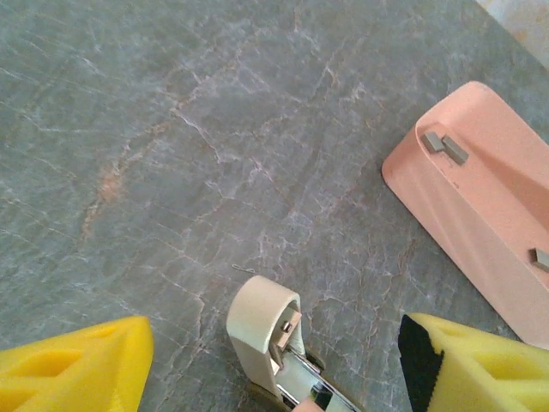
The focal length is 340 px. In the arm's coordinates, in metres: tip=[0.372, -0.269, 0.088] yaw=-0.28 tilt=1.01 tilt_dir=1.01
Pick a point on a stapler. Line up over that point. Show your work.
Stapler: at (283, 371)
Spot straight below the gripper: (262, 336)
Error right in the picture ≈ 0.026 m
Error up in the picture ≈ -0.007 m
Picture right, in the arm's axes = (cos(yaw), sin(yaw)) = (cos(-0.28), sin(-0.28)) = (0.961, -0.276)
Picture up, in the arm's axes = (-sin(yaw), cos(yaw)) = (0.276, 0.961)
Move = error right × picture right + error up × picture up = 0.026 × (0.961, -0.276) + (-0.007) × (0.276, 0.961) = (0.023, -0.014) m
New position = tip + move = (0.372, -0.269) + (0.023, -0.014) = (0.395, -0.283) m
Length of the move = √(0.023² + (-0.014)²) = 0.027 m
Already lined up (within 0.02 m)? 0.027 ≥ 0.02, so no
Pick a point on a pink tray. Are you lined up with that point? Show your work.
Pink tray: at (491, 205)
Spot straight below the gripper: (262, 336)
Error right in the picture ≈ 0.223 m
Error up in the picture ≈ 0.119 m
Picture right, in the arm's axes = (cos(yaw), sin(yaw)) = (cos(-0.28), sin(-0.28)) = (0.961, -0.276)
Picture up, in the arm's axes = (-sin(yaw), cos(yaw)) = (0.276, 0.961)
Move = error right × picture right + error up × picture up = 0.223 × (0.961, -0.276) + 0.119 × (0.276, 0.961) = (0.247, 0.053) m
New position = tip + move = (0.372, -0.269) + (0.247, 0.053) = (0.619, -0.216) m
Length of the move = √(0.247² + 0.053²) = 0.253 m
Lined up (within 0.02 m)? 0.253 ≥ 0.02, so no
